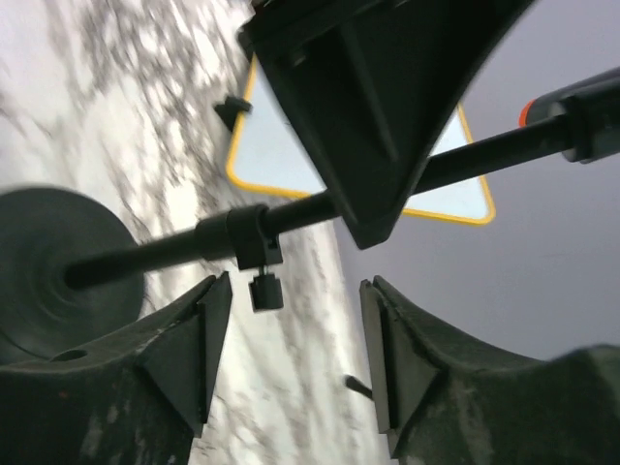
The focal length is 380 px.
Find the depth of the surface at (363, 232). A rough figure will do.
around 14 centimeters

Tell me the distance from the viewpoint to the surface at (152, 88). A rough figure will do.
around 33 centimeters

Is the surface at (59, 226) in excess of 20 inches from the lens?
no

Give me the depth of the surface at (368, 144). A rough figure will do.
around 12 centimeters

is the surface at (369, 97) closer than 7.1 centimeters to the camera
no

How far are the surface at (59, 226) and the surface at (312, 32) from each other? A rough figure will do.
around 19 centimeters

